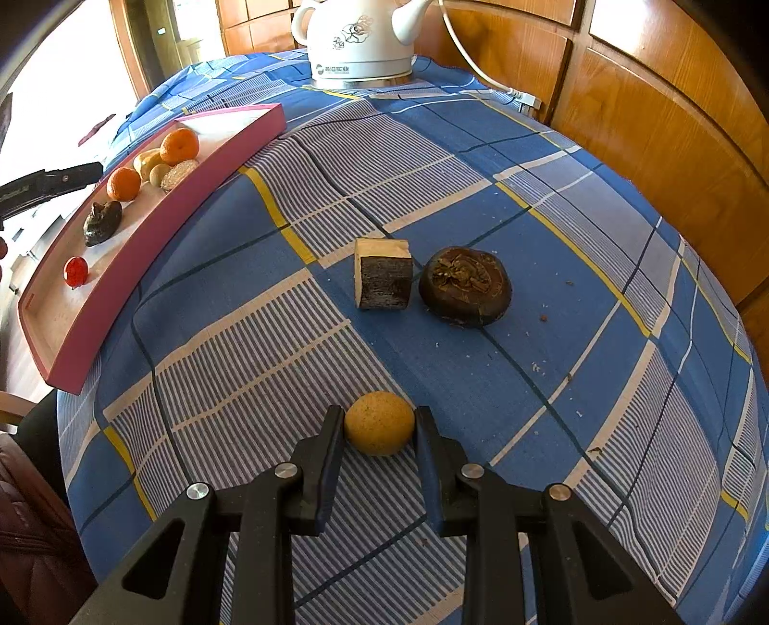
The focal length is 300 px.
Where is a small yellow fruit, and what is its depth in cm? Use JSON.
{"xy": [379, 423], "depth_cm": 10.3}
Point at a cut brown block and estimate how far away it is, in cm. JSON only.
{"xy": [383, 280], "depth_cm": 12.2}
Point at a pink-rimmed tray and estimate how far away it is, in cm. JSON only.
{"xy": [159, 221], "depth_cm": 14.7}
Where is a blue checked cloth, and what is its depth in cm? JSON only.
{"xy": [480, 159], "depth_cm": 20.9}
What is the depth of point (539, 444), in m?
0.12
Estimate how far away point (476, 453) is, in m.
0.12
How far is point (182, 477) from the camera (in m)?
0.10
